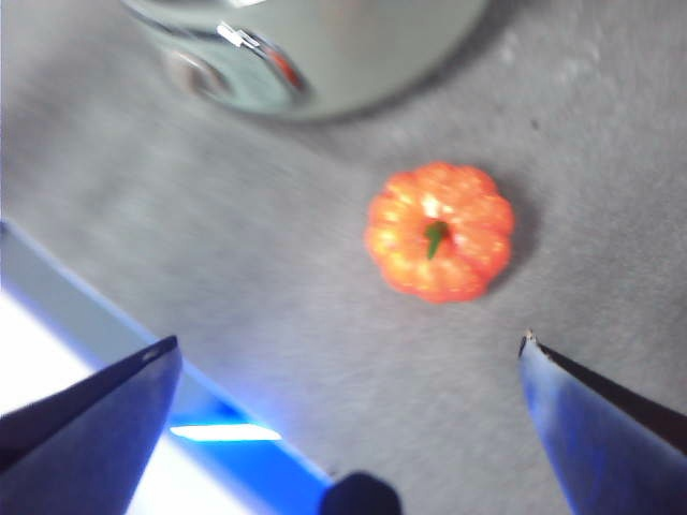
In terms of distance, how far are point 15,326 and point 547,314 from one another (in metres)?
0.405

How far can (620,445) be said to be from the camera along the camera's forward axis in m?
0.089

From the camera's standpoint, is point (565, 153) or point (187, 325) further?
point (187, 325)

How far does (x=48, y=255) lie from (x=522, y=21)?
0.405 metres

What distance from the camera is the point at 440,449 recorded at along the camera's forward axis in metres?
0.279

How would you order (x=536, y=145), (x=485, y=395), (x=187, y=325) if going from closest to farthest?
(x=485, y=395) < (x=536, y=145) < (x=187, y=325)

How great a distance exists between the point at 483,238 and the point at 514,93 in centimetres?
12.3

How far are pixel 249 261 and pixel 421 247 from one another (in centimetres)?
14.2

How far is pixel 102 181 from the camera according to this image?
40.5cm

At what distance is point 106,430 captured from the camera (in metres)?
0.092

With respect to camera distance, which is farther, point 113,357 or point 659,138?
point 113,357

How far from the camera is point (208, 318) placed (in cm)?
34.5

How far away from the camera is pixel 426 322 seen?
0.298 metres

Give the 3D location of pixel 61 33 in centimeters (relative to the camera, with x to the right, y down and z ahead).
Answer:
(-28.1, -21.6, 46.9)

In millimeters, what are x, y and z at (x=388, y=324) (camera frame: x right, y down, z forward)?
(23, 43, 305)

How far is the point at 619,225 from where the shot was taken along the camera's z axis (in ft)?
0.908

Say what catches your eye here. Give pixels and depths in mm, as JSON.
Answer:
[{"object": "pumpkin", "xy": [438, 231], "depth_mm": 253}]

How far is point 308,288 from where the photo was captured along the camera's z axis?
0.327m
